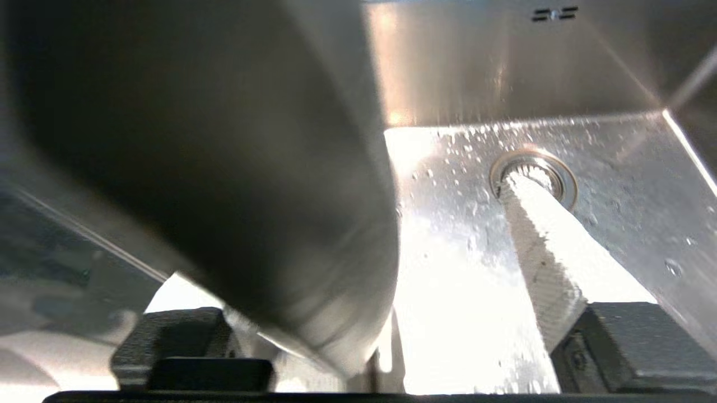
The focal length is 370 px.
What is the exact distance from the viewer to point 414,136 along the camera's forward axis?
1.742ft

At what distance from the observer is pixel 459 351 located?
1.325ft

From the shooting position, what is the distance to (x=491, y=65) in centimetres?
44.3

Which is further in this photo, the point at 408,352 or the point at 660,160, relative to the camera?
the point at 660,160

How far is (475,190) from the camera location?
49.6 cm

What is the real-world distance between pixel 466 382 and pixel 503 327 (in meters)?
0.075

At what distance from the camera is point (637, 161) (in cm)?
50.5

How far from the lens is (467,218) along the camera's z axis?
478 mm

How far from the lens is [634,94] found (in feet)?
1.631

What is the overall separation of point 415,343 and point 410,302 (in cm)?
4.7

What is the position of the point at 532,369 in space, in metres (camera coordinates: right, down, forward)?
(0.188, 0.178, 0.390)

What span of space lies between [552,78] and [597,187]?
0.525ft

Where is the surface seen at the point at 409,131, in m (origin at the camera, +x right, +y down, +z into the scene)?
(0.073, -0.108, 0.534)

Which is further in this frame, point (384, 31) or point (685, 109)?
point (685, 109)

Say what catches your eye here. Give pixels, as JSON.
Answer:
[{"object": "electric kettle", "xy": [213, 167]}]

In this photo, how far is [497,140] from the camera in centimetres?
52.8

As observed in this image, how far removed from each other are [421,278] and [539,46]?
30.8cm
